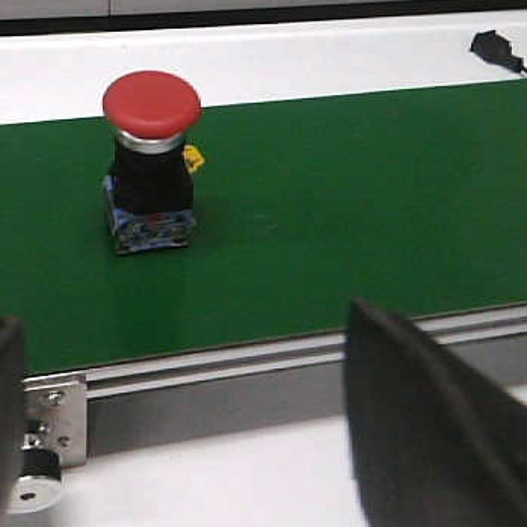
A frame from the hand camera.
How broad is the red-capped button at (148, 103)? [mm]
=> about 36 mm
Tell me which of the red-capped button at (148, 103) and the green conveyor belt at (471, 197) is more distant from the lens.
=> the green conveyor belt
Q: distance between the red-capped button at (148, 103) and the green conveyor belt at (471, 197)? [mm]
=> about 178 mm
